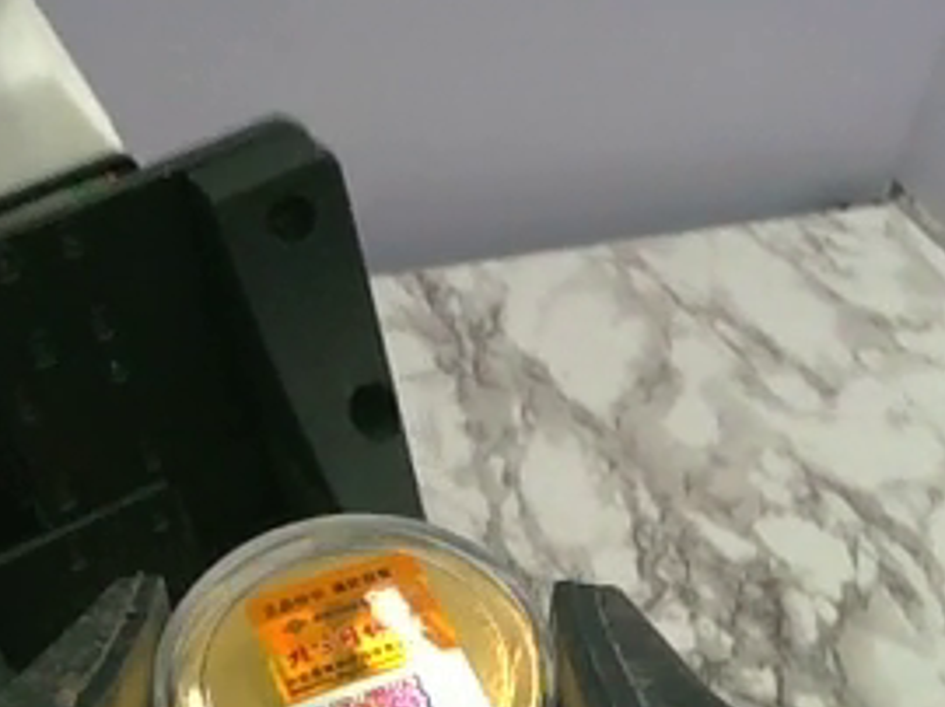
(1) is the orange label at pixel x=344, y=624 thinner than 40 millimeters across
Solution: Yes.
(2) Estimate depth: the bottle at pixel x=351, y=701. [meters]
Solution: ~0.13 meters.
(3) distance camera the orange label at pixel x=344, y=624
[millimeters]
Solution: ~139 millimeters.
